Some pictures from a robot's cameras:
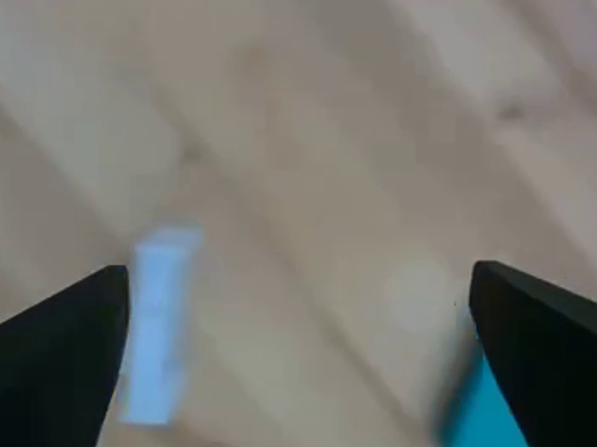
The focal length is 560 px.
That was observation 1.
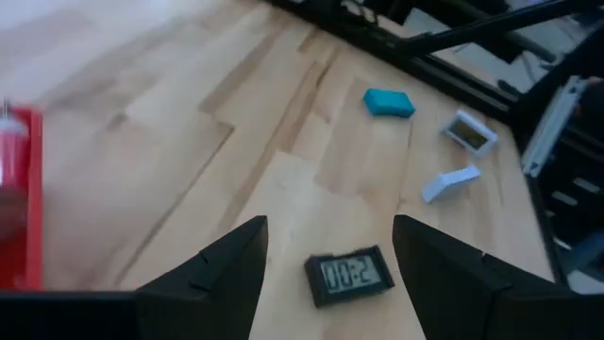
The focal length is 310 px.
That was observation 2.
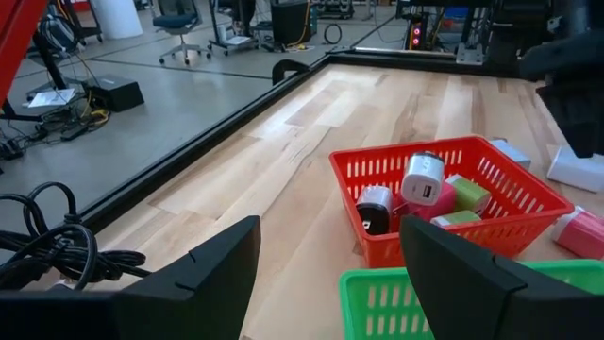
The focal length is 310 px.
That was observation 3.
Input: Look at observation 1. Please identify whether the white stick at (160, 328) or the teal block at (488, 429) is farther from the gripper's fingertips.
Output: the teal block
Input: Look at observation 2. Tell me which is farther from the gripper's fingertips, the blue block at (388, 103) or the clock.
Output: the blue block
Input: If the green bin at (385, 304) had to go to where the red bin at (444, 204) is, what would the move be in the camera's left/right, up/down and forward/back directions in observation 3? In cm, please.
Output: 7.1 centimeters to the right / 5.2 centimeters up / 7.9 centimeters forward
